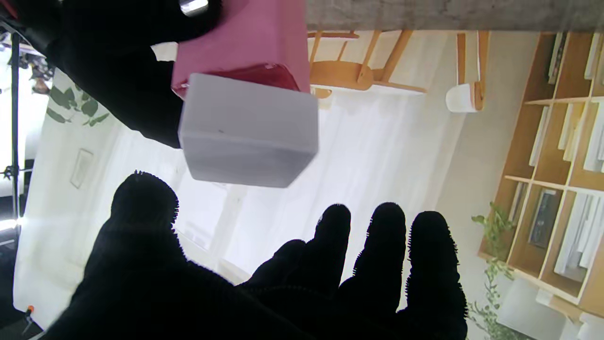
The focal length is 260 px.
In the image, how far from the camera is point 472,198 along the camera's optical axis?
1.195ft

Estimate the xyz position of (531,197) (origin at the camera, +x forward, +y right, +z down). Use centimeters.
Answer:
(33.4, 30.9, 3.1)

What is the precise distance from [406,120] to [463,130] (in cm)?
8.3

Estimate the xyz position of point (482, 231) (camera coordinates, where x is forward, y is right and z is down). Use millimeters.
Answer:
(351, 257, 80)

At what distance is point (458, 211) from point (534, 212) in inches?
3.33

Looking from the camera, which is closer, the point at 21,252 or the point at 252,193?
the point at 252,193

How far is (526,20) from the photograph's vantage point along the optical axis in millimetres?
354

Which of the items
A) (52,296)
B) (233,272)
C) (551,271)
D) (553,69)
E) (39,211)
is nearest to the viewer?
(551,271)

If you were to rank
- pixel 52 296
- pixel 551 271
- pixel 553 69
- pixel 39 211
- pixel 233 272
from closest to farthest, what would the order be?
pixel 551 271 → pixel 553 69 → pixel 233 272 → pixel 52 296 → pixel 39 211

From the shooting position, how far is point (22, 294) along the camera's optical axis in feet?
3.062

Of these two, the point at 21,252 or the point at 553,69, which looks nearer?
the point at 553,69

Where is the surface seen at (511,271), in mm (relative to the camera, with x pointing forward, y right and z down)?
(330, 280, 127)

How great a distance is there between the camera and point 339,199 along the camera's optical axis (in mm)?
456

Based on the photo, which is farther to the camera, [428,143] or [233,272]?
[233,272]

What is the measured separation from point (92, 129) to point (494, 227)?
113.7cm

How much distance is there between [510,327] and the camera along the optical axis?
1.082 feet

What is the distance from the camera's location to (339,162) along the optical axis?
47.0cm

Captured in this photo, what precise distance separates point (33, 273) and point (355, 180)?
1200mm

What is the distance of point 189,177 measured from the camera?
0.655 meters

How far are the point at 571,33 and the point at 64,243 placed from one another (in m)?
1.337

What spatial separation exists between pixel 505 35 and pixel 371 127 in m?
0.241

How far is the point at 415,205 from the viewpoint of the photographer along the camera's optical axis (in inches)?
15.62

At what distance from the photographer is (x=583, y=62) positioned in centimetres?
33.9
